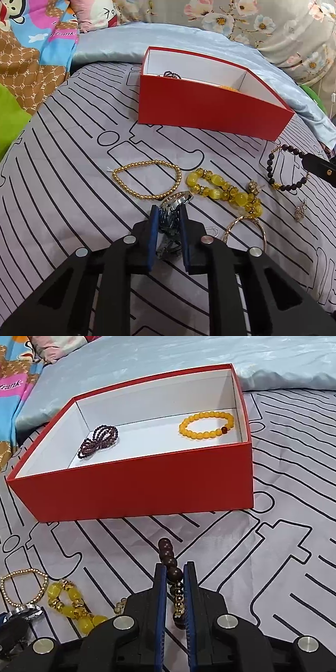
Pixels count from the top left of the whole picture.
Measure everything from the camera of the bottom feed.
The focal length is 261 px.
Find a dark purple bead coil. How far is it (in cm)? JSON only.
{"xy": [97, 440], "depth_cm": 32.4}
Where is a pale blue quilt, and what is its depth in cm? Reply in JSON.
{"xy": [320, 343], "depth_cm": 38.4}
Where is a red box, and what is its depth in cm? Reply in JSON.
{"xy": [141, 482], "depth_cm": 19.8}
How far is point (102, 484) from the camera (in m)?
0.204
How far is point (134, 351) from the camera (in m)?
0.524
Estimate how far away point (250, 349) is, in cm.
39.5
